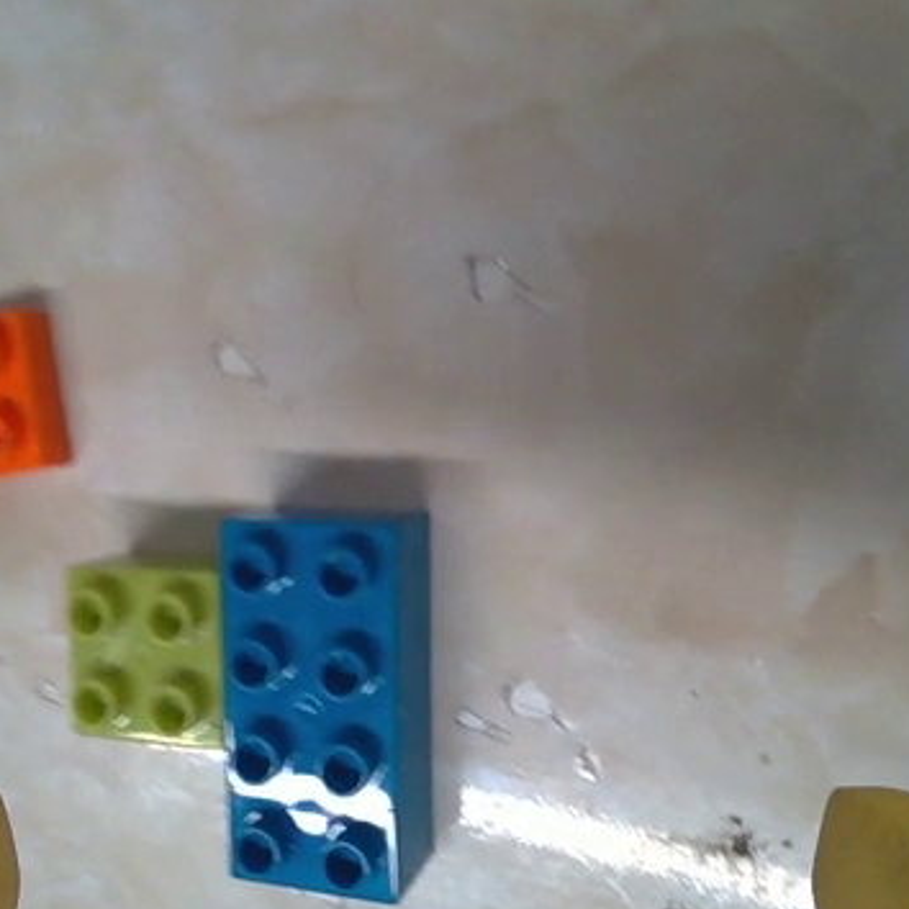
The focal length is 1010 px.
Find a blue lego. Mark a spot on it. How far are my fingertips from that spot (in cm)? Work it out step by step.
Where the fingertips would meet: at (415, 839), depth ≈ 9.3 cm
Blue lego: at (327, 699), depth ≈ 16.7 cm
Forward = object depth − fingertip depth = 16.7 − 9.3 = 7.4 cm
Right of the fingertips ≈ -1.4 cm
Down from the fingertips ≈ 0.5 cm
Straight-line distance = √(forward² + right² + down²) = √(7.4² + (-1.4)² + 0.5²) = 7.5 cm
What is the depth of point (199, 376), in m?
0.193
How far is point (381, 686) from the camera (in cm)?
16.4
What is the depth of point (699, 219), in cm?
16.1
